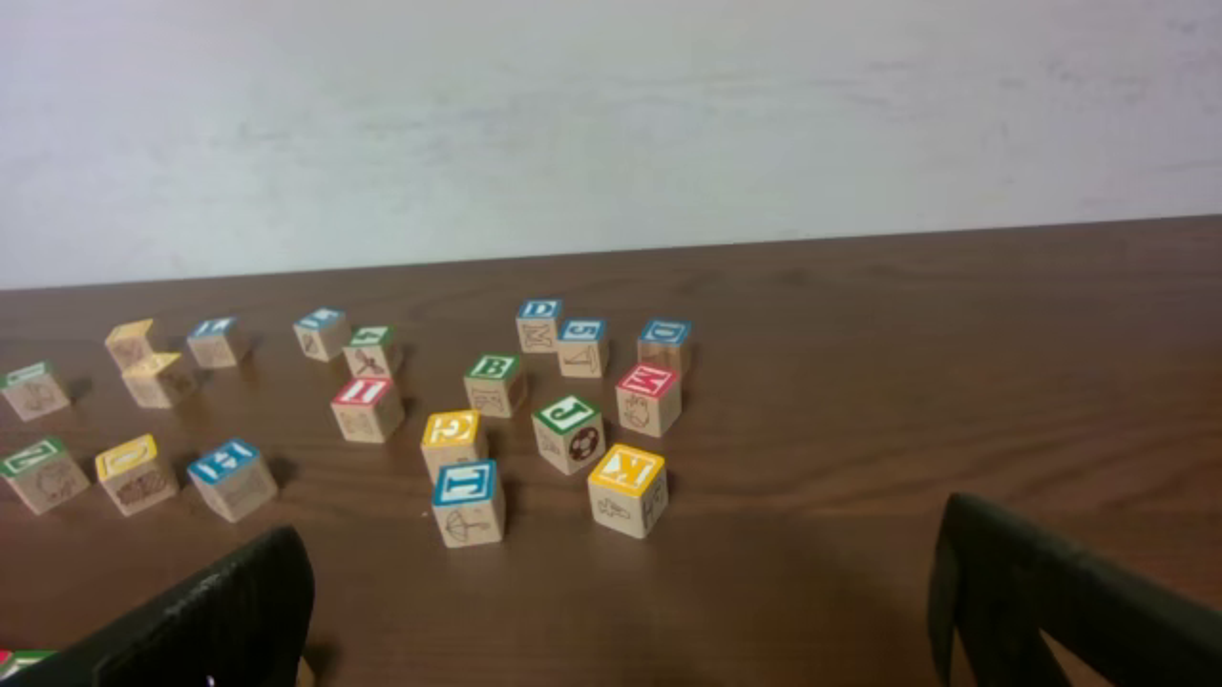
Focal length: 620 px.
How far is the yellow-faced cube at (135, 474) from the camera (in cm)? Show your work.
True span ≈ 4.0 cm
Edge pixels: (122, 445), (150, 506)
Apparent span = √((150 − 122)² + (506 − 445)²) = 67 px
Depth = focal length × true span ÷ apparent span = 620 × 4.0 ÷ 67 = 37.0 cm
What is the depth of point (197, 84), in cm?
57.7
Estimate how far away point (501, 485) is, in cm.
35.4
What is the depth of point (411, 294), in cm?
58.6
